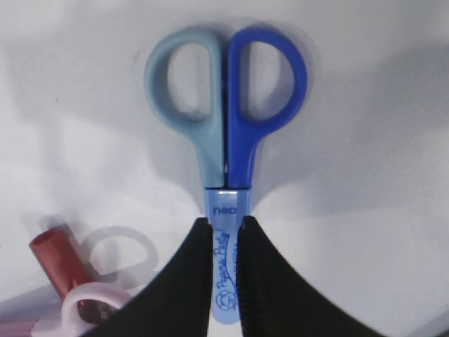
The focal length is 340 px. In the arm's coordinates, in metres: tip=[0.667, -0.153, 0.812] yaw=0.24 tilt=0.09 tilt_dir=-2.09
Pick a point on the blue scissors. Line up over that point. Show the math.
Blue scissors: pixel (225, 138)
Going straight down, the gripper lands at: (223, 212)
Offset right in the image ~ 0.001 m
Offset up in the image ~ 0.028 m
Image right, in the arm's axes = (cos(yaw), sin(yaw)) = (cos(0.24), sin(0.24)) = (0.971, 0.238)
Image up, in the arm's axes = (-sin(yaw), cos(yaw)) = (-0.238, 0.971)
Move = offset right * image right + offset up * image up = 0.001 * (0.971, 0.238) + 0.028 * (-0.238, 0.971) = (-0.006, 0.027) m
Target = tip + move = (0.667, -0.153) + (-0.006, 0.027) = (0.661, -0.126) m
Distance to move = sqrt((-0.006)**2 + 0.027**2) = 0.028 m
Lined up already (within 0.02 m)? 0.028 >= 0.02, so no
